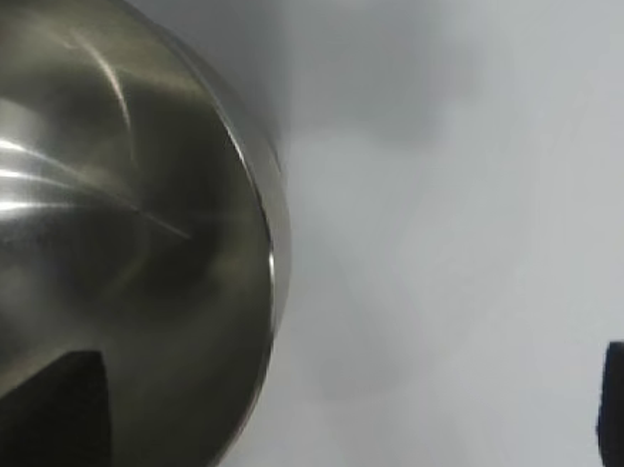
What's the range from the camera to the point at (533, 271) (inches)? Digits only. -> 11
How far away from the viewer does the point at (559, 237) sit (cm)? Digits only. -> 27
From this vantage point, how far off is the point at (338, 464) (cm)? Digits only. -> 31
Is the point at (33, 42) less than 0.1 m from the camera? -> no
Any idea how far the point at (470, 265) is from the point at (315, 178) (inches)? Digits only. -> 3
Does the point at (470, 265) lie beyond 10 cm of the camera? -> yes
